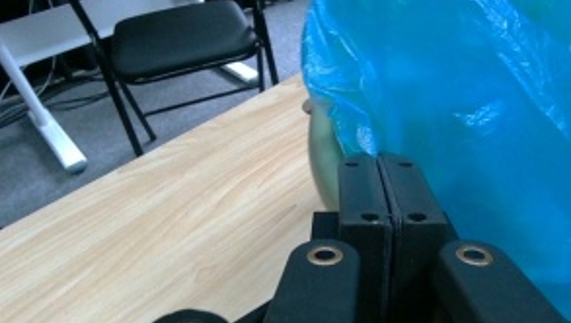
(1) Which of the spot at (69, 61) or the spot at (160, 65) is the shorter distance from the camera?
Solution: The spot at (160, 65)
(2) Estimate, in the real 3D scene, the distance from the spot at (423, 263) to the spot at (69, 61).
Solution: Approximately 219.8 cm
(3) How far is the spot at (211, 143) from where the picture was taken?
Solution: Approximately 50.2 cm
(4) Of the two, the spot at (117, 178) and the spot at (423, 263), which is closest to the camera?
Solution: The spot at (423, 263)
